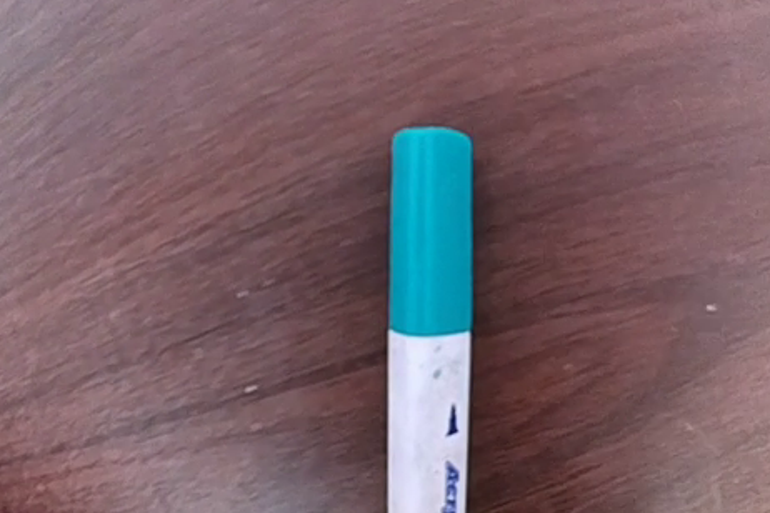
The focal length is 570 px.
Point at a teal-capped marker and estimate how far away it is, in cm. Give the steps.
Position in the image: (430, 300)
Edge pixels: (389, 410), (467, 412)
Size in the image = √((467 - 389)² + (412 - 410)²) = 78 px
Real size ≈ 1.2 cm
Depth = focal length × real size / size in the image = 570 × 1.2 / 78 = 8.8 cm
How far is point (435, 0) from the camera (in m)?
0.088
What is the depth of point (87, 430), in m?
0.100
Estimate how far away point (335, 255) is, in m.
0.093
